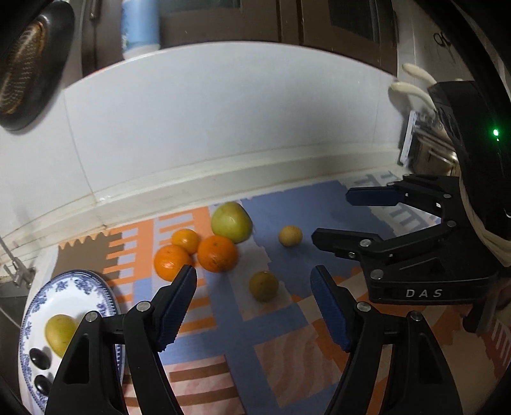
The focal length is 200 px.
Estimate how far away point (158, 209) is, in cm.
29.3
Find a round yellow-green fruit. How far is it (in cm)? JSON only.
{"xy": [263, 284], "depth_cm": 16.7}
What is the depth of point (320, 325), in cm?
15.0
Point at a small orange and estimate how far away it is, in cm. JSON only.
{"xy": [217, 252], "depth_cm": 18.6}
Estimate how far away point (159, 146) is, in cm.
25.2
